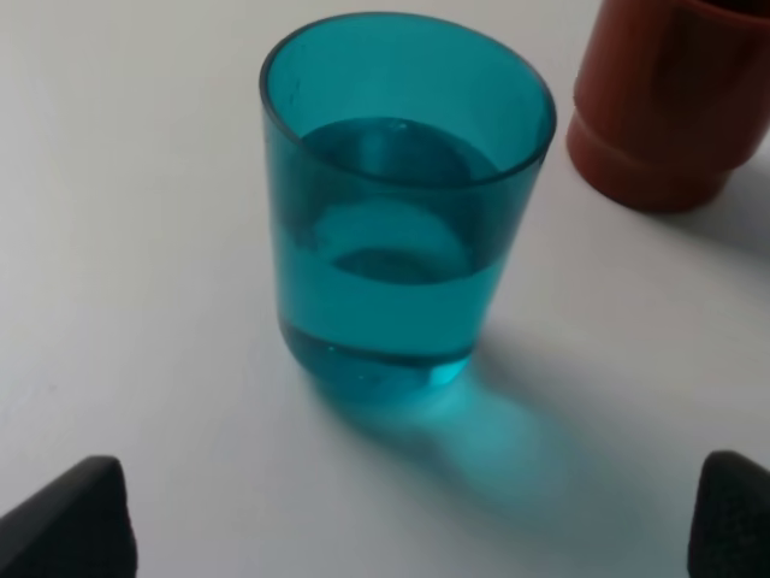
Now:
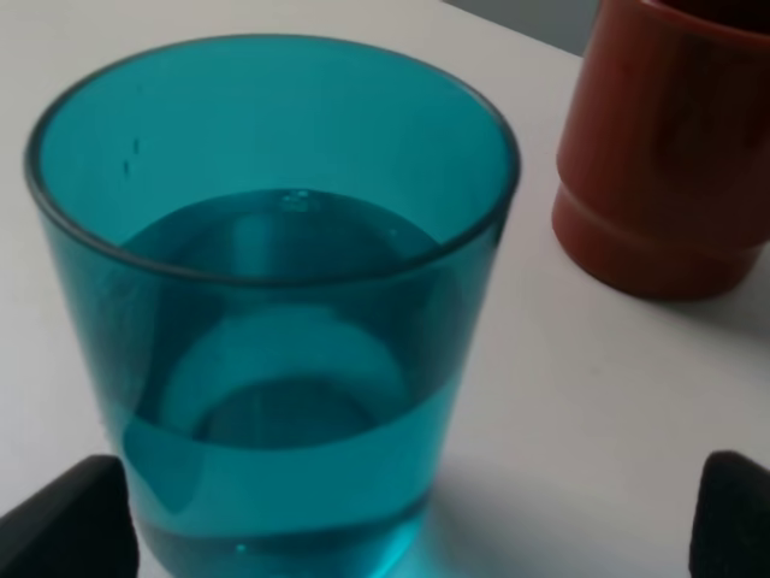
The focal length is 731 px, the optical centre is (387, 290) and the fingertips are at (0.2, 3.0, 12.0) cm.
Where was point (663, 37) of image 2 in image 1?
[660, 7]
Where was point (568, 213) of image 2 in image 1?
[579, 138]
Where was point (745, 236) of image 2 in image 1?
[722, 161]
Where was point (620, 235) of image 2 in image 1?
[621, 158]
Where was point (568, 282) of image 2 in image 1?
[579, 196]
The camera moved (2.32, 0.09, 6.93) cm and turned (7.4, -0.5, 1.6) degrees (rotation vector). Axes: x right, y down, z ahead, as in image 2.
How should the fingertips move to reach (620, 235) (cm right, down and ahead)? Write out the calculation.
Match in image 1: (621, 158)
Lens distortion: small, but there's too little parallax to triangulate reliably
Depth by eye ~ 23.4 cm
Right of the camera = (x - centre x) * depth / focal length = (620 - 387) * 23.4 / 731 = 7.5 cm
Down from the camera = (y - centre y) * depth / focal length = (235 - 290) * 23.4 / 731 = -1.8 cm
Offset = (right, down, depth) - fingertips = (7.5, -1.8, 23.4) - (0.2, 3.0, 12.0) = (7.3, -4.8, 11.4) cm
Is that point where the fingertips would close? no
